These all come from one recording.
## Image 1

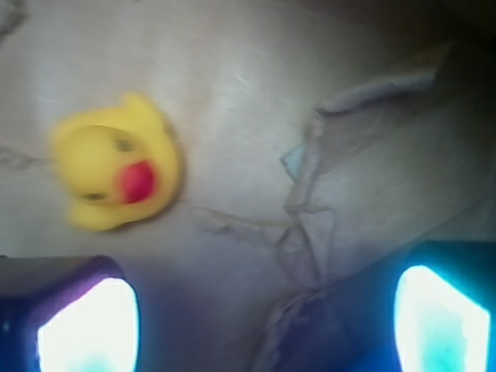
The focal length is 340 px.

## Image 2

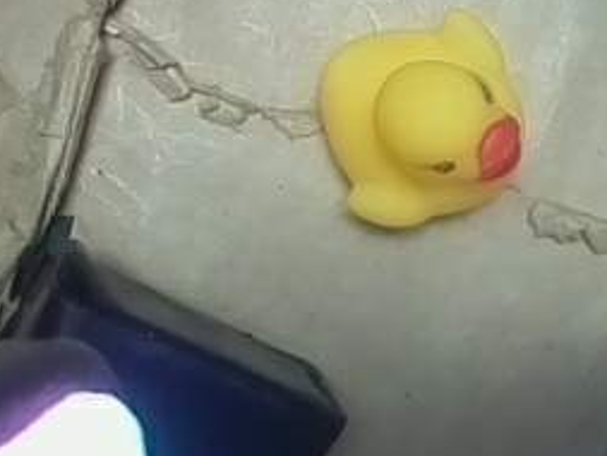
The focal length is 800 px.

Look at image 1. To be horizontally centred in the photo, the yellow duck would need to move right.
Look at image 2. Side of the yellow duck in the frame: right.
